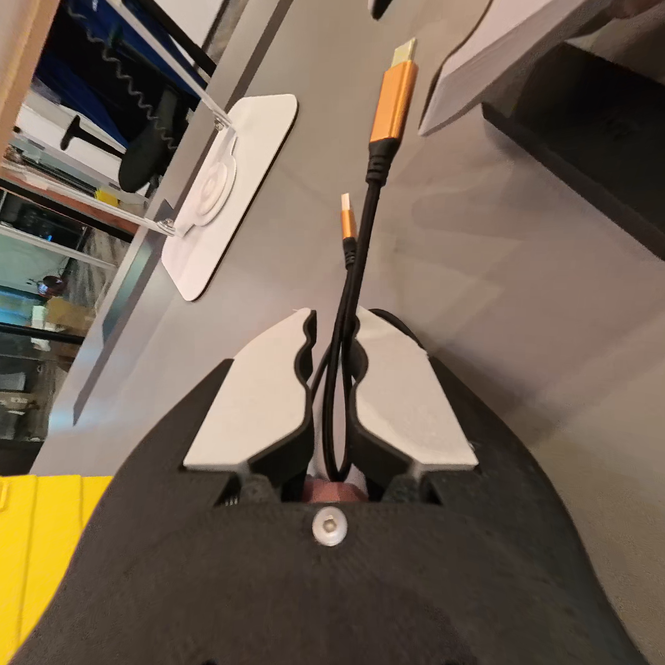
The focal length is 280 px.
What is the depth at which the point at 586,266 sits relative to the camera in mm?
101

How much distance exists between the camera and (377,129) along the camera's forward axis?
0.101 meters

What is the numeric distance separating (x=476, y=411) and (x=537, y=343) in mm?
51

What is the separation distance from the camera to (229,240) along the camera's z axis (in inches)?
10.67

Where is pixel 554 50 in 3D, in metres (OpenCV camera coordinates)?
(0.092, -0.116, 0.115)

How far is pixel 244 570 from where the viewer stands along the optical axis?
1.73 inches

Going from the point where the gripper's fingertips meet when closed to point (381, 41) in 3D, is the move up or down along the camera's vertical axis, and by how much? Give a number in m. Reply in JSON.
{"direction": "up", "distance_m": 0.204}

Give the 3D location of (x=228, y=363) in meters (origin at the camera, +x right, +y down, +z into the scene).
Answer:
(-0.034, 0.010, 0.092)

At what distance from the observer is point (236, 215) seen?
0.272m

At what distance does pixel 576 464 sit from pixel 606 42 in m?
0.166

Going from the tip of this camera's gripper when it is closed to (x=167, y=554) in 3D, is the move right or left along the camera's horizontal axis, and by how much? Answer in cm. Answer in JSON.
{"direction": "left", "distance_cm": 2.7}

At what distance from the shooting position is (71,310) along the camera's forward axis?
3237 millimetres

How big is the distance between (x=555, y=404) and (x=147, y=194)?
4279 mm

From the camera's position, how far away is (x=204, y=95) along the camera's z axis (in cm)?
27.7

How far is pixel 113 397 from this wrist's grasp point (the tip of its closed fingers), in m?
0.385

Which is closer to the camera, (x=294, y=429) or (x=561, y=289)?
(x=294, y=429)

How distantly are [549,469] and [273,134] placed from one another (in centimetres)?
32.0

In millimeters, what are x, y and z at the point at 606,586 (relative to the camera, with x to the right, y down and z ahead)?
(78, 72, 80)

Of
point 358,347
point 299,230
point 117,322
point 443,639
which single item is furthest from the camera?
point 117,322

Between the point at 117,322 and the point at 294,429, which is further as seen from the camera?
the point at 117,322

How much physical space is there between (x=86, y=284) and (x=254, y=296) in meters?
5.600

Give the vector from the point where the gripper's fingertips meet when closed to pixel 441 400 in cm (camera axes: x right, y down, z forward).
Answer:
(3.0, 2.9, -6.5)

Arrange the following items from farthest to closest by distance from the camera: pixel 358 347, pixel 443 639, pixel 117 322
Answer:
pixel 117 322
pixel 358 347
pixel 443 639

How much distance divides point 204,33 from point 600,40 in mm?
4821

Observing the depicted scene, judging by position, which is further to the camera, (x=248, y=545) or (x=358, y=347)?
(x=358, y=347)

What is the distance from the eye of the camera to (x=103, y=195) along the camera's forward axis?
3.818 m

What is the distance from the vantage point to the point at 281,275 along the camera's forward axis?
0.212m
